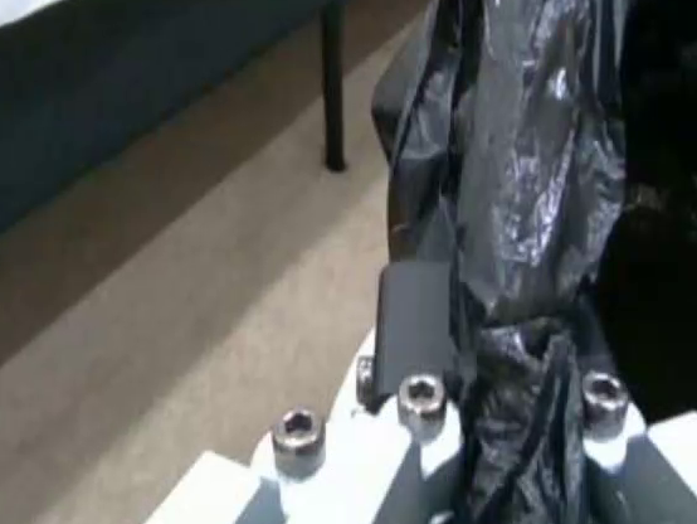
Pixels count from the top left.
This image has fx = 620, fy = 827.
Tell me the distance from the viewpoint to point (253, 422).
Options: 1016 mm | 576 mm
576 mm
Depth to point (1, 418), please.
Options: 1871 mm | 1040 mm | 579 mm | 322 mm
579 mm
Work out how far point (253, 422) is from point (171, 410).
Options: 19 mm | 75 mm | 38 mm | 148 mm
75 mm
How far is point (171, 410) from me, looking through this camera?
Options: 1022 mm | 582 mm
582 mm
